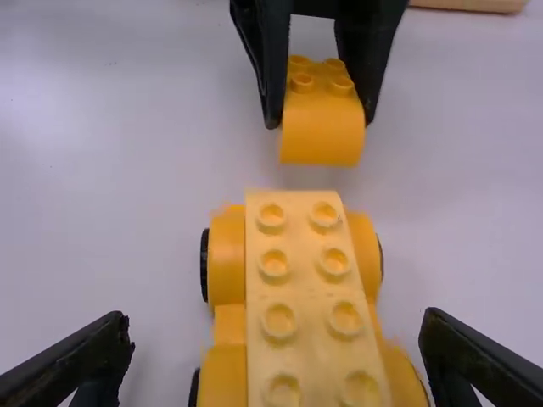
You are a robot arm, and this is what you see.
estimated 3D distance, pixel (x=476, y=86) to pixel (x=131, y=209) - 0.25 m
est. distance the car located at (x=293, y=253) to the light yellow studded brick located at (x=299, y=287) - 0.01 m
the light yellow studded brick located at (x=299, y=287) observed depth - 0.09 m
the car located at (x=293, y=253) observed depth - 0.10 m
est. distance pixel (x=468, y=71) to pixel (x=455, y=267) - 0.19 m
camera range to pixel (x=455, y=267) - 0.14 m
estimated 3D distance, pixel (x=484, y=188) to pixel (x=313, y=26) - 0.20 m
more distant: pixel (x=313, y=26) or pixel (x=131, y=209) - Pixel (x=313, y=26)
